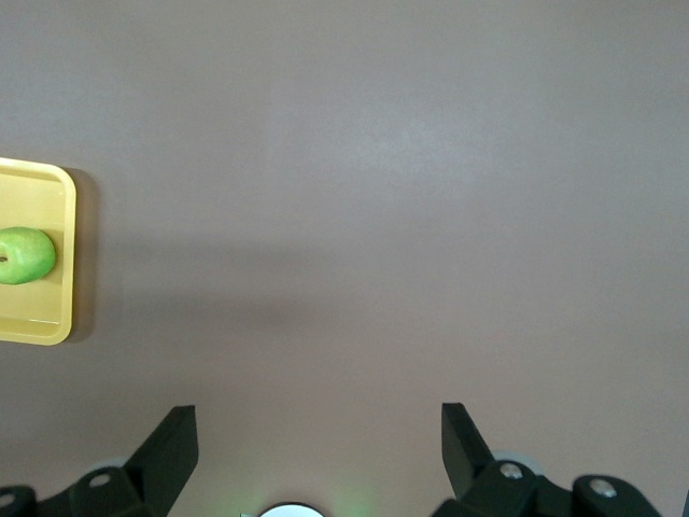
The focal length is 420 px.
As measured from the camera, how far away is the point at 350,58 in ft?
1.915

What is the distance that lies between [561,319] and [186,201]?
606 millimetres

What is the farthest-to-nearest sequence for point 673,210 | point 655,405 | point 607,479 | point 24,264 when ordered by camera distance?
point 655,405 > point 673,210 > point 24,264 > point 607,479

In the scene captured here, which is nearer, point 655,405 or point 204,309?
point 204,309

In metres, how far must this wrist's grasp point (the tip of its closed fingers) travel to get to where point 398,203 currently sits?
0.487

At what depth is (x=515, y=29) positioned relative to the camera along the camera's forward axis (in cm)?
58.2

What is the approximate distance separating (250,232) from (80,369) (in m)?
0.351

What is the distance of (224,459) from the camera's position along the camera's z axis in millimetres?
684

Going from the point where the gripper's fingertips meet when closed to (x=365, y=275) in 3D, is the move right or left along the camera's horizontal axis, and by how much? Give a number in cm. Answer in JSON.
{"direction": "right", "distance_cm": 3.9}

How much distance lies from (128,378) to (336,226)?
1.338ft

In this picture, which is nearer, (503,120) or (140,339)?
(503,120)

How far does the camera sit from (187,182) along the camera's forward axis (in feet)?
1.989

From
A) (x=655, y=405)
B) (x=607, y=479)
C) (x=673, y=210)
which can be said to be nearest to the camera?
(x=607, y=479)

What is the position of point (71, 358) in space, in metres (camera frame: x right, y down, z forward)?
(-0.431, 0.154, 0.647)

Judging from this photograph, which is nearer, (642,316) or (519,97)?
(519,97)

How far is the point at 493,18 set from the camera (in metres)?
0.579

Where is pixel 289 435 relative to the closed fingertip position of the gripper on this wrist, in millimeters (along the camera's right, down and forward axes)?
(-84, 228, 516)

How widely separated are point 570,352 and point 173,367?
0.634 metres

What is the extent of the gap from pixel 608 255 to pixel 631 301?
0.086 meters

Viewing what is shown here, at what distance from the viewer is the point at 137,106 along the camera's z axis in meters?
0.586

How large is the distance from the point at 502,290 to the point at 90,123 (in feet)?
2.152

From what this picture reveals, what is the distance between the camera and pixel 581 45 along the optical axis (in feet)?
1.929

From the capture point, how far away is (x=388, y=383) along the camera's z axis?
669mm

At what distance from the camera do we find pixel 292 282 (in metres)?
0.636

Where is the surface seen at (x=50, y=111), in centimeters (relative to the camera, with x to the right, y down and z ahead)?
(-42.0, -21.1, 58.4)

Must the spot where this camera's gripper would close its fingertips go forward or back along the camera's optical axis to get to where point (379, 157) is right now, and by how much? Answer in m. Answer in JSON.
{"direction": "forward", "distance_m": 0.444}

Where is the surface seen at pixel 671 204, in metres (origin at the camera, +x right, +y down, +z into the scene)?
(0.496, -0.086, 0.631)
